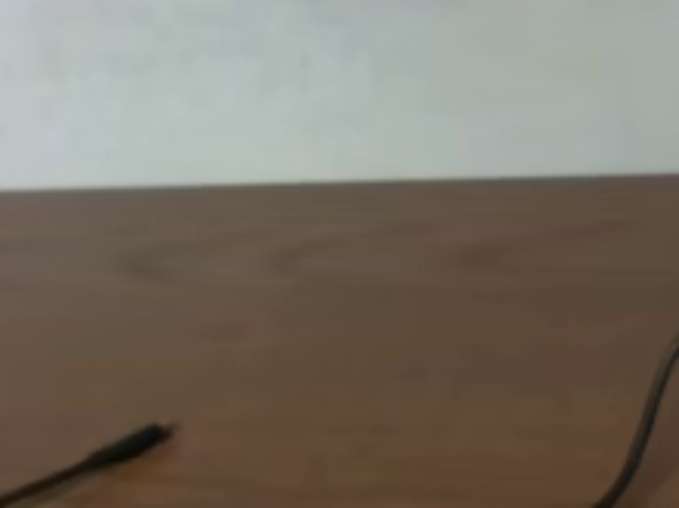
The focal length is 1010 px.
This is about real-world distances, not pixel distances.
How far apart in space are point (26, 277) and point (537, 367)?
315 millimetres

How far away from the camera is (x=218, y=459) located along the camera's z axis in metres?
0.424

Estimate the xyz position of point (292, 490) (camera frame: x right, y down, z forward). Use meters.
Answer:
(-0.016, 0.091, 0.395)

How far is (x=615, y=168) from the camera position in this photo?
60.3cm

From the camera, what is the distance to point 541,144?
612 mm

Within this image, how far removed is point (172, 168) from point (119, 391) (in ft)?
0.810

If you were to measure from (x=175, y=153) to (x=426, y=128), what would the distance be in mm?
169

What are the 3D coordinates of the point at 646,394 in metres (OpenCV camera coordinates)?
(0.127, 0.058, 0.402)

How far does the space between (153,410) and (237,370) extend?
40 mm

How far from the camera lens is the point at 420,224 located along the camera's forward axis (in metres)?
0.588

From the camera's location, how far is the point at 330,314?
516 mm

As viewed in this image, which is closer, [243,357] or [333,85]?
[243,357]

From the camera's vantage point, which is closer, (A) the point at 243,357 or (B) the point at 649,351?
(B) the point at 649,351

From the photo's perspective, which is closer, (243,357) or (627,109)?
(243,357)

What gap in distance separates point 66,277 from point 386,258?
17.9 cm

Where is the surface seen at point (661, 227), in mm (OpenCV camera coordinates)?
(176, -16, 535)

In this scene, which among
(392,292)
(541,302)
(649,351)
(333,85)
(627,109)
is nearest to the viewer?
(649,351)

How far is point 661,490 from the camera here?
1.145 feet

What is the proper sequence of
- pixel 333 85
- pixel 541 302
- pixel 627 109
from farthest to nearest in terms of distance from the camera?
pixel 333 85 → pixel 627 109 → pixel 541 302

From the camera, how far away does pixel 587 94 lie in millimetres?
588

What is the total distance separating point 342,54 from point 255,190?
0.108 meters

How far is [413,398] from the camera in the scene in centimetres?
43.4

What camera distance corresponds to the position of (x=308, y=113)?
0.653 meters
